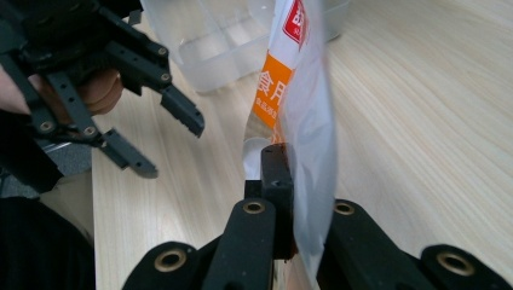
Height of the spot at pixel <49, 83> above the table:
12.9 centimetres
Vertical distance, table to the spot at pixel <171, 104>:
9.5 centimetres
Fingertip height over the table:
12.8 centimetres
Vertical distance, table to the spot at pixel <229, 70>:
2.5 centimetres
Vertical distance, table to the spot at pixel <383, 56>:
0.0 centimetres
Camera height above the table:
22.5 centimetres
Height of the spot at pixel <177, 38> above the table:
1.6 centimetres
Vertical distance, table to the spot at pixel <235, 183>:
0.0 centimetres
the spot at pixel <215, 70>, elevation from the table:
3.5 centimetres
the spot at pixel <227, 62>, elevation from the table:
3.9 centimetres
